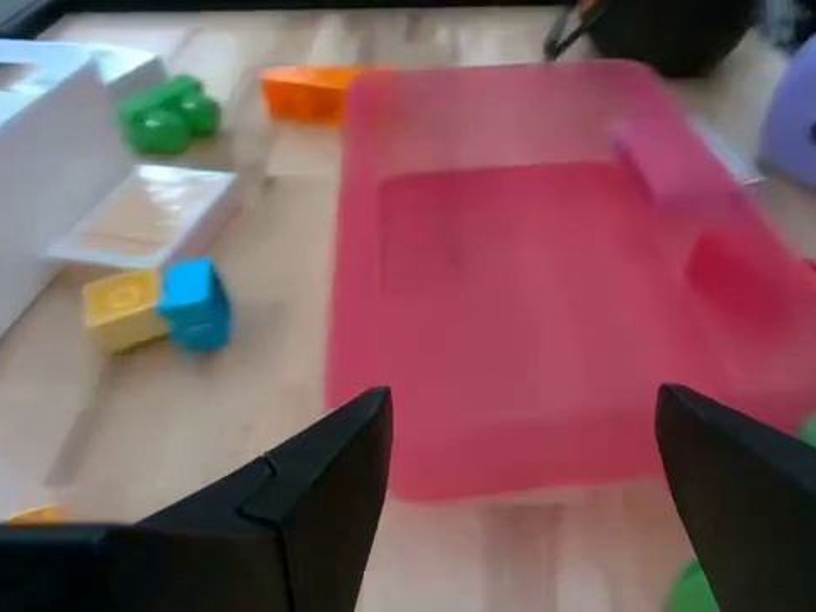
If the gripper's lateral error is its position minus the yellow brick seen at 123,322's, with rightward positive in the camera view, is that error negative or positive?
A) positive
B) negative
A)
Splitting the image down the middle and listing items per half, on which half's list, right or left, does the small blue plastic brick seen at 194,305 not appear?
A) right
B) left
A)
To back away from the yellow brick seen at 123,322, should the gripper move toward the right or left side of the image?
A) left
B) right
B)
